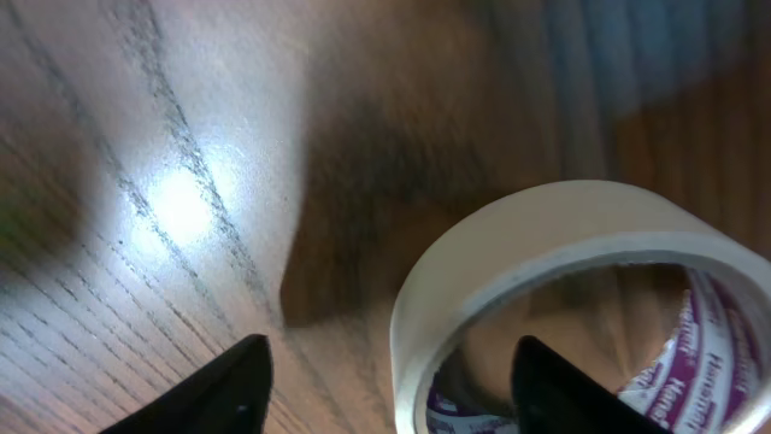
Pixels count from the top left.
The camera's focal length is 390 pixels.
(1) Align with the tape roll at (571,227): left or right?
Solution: right
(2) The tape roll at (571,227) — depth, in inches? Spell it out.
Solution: three inches
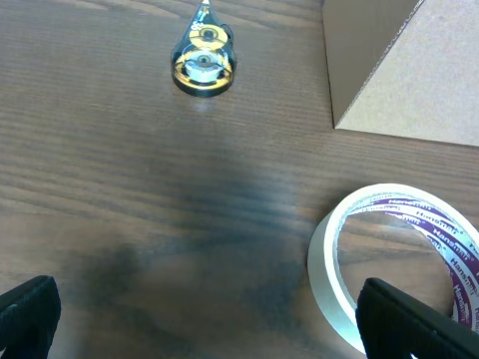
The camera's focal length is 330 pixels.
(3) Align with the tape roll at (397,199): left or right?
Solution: right
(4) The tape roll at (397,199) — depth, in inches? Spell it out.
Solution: seven inches
